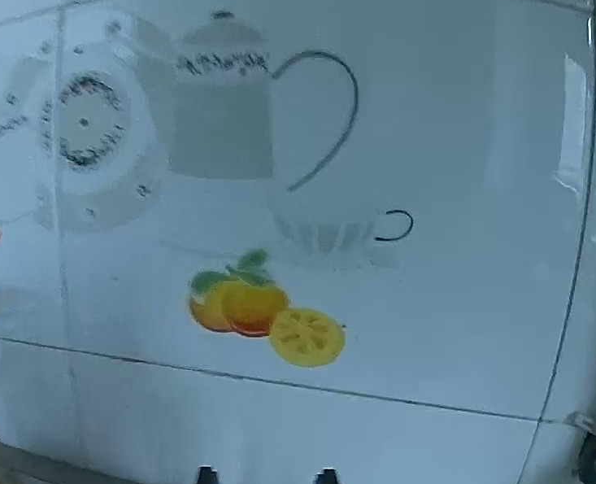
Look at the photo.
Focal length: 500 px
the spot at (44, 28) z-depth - 12 inches
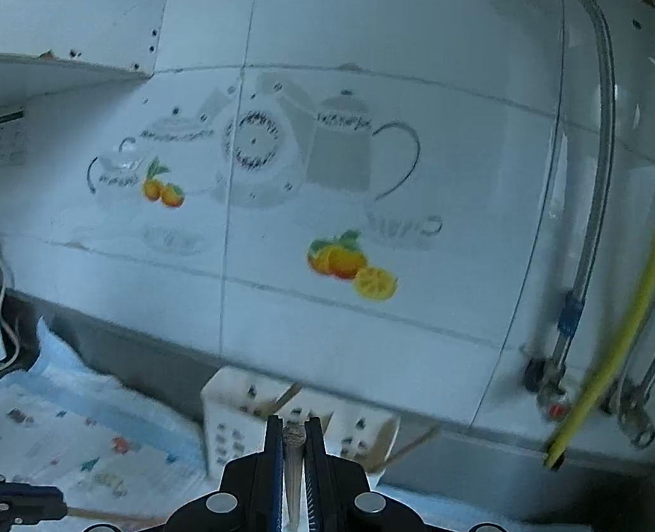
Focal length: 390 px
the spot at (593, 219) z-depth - 12 inches
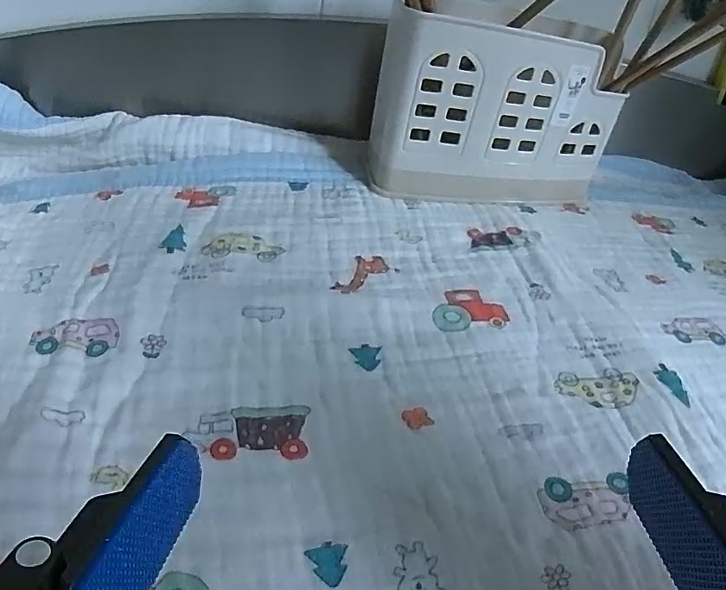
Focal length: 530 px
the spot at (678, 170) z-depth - 21 inches
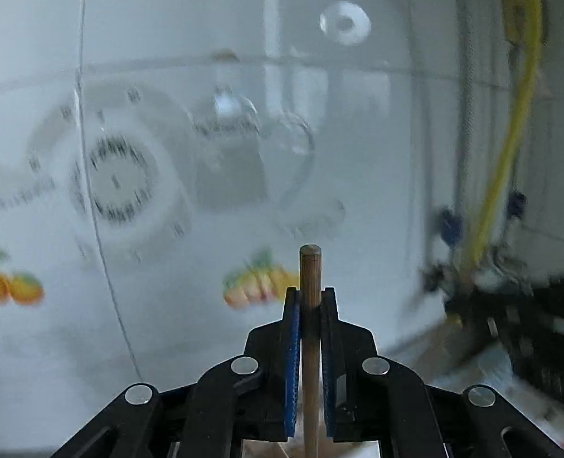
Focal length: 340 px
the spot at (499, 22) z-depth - 15 inches
